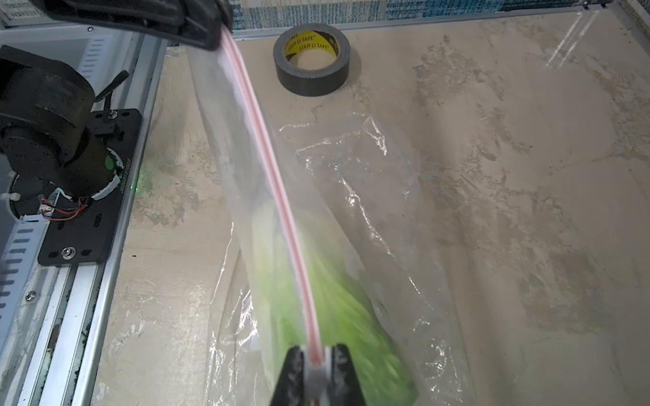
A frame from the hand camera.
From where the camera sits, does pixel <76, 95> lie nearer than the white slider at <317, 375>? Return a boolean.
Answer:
false
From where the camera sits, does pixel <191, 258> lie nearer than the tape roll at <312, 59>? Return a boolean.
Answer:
true
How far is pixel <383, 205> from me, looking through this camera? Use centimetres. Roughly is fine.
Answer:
37 centimetres
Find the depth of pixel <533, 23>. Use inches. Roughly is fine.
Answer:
20 inches
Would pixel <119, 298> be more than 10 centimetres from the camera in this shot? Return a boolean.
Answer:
true
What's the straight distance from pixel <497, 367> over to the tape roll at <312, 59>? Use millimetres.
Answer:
418 millimetres
